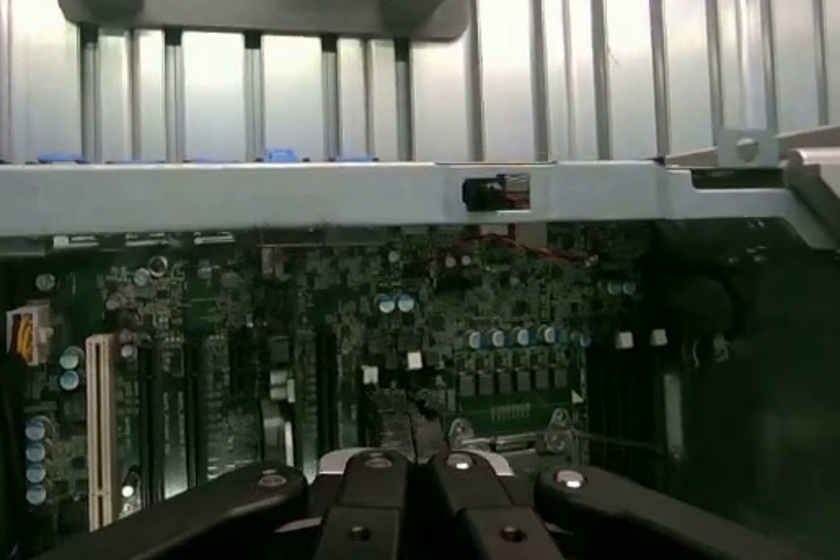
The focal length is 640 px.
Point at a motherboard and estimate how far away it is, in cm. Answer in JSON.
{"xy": [188, 360], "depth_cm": 29.8}
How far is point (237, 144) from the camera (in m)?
0.326
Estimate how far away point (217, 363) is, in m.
0.301
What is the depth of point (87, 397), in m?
0.284
